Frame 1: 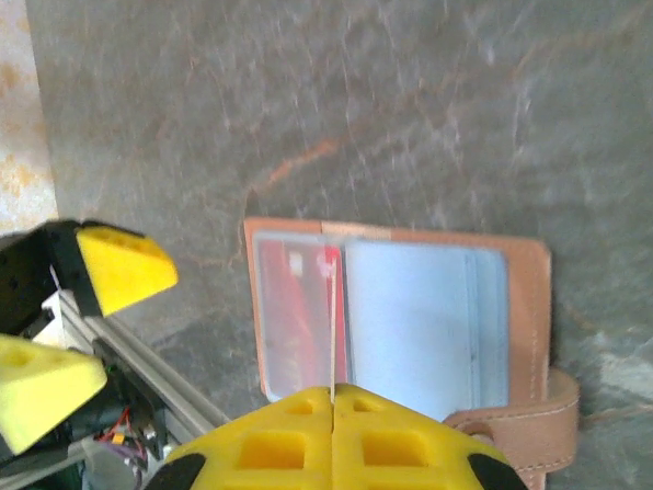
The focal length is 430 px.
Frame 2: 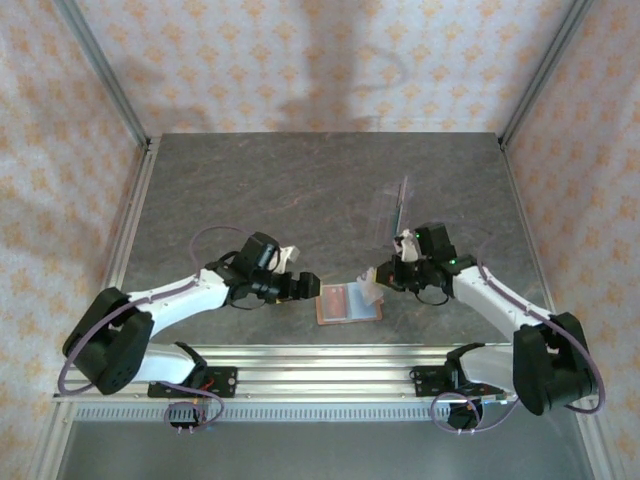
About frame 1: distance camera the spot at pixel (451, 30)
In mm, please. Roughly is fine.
139
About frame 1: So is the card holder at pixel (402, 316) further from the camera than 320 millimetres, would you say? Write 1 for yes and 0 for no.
0
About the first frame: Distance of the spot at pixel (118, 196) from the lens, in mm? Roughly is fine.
411
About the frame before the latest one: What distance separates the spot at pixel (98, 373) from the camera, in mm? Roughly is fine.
178
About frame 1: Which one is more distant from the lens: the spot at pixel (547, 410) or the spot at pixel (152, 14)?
spot at pixel (152, 14)
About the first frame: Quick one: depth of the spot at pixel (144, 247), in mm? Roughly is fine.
270
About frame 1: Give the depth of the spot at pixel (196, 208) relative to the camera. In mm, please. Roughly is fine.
294
